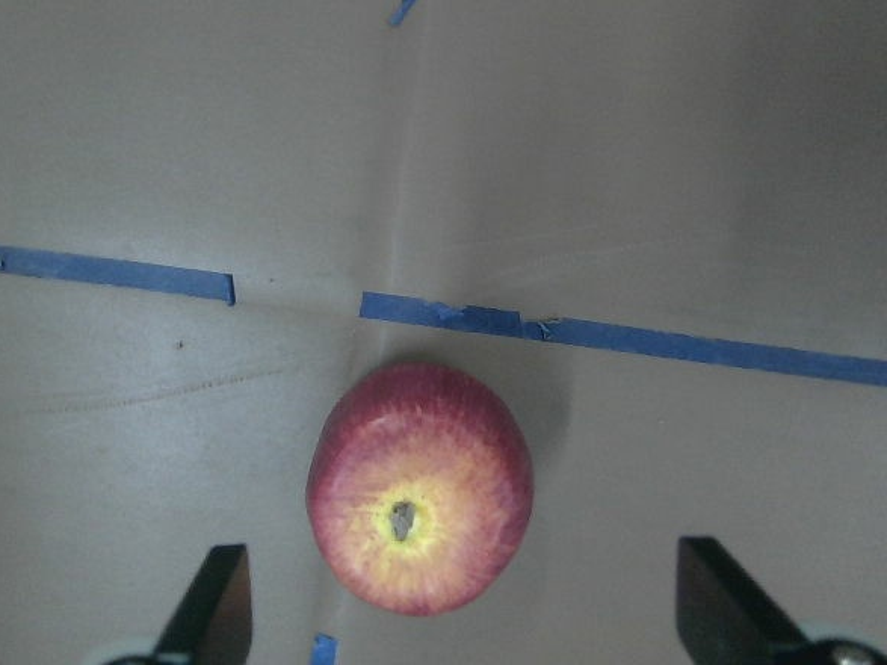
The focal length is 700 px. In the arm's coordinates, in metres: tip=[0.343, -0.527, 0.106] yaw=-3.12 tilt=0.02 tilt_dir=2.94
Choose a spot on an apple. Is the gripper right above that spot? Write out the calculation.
Apple: pixel (419, 487)
Spot straight below the gripper: (446, 487)
Gap right in the image: about -0.008 m
Gap up in the image: about -0.001 m
Image right, in the arm's axes = (cos(yaw), sin(yaw)) = (cos(-3.12), sin(-3.12)) = (-1.000, -0.022)
Image up, in the arm's axes = (-sin(yaw), cos(yaw)) = (0.022, -1.000)
Move = gap right * image right + gap up * image up = -0.008 * (-1.000, -0.022) + (-0.001) * (0.022, -1.000) = (0.008, 0.001) m
New position = tip + move = (0.343, -0.527) + (0.008, 0.001) = (0.351, -0.526) m
Length of the move = sqrt(0.008^2 + 0.001^2) = 0.008 m
Lined up (within 0.02 m)? 0.008 < 0.02, so yes
